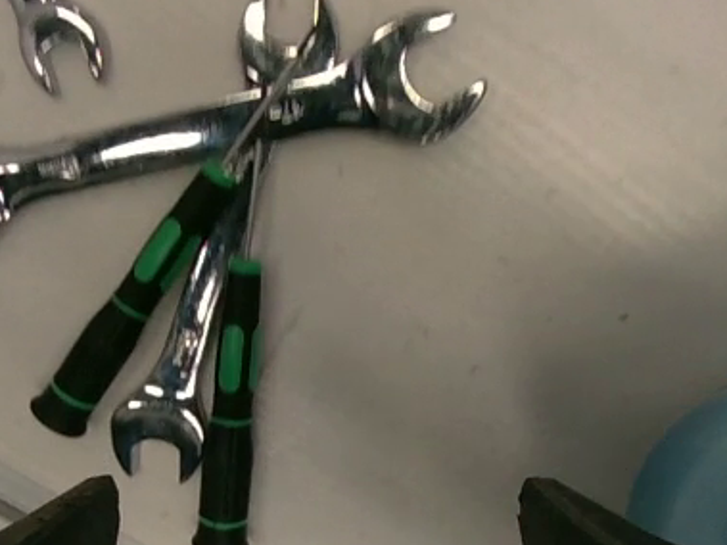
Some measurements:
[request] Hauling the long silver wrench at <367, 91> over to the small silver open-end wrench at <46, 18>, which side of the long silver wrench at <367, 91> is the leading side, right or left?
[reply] left
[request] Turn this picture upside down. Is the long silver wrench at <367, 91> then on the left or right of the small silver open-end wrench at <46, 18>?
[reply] left
